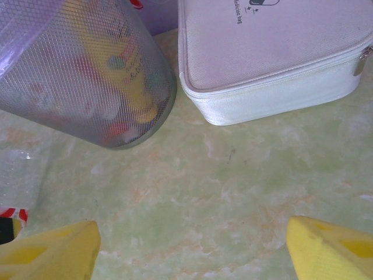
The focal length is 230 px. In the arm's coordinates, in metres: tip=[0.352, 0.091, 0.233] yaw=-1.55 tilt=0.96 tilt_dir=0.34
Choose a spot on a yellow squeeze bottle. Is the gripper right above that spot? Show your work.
Yellow squeeze bottle: at (125, 70)
Going straight down, the gripper lands at: (267, 243)
Offset right in the picture ≈ -0.118 m
Offset up in the picture ≈ 0.196 m
Picture right, in the arm's axes = (cos(yaw), sin(yaw)) = (cos(-1.55), sin(-1.55)) = (0.021, -1.000)
Picture up, in the arm's axes = (-sin(yaw), cos(yaw)) = (1.000, 0.021)
Move = offset right × picture right + offset up × picture up = -0.118 × (0.021, -1.000) + 0.196 × (1.000, 0.021) = (0.194, 0.122) m
New position = tip + move = (0.352, 0.091) + (0.194, 0.122) = (0.546, 0.213) m
Length of the move = √(0.194² + 0.122²) = 0.229 m
Lined up (within 0.02 m)? 0.229 ≥ 0.02, so no
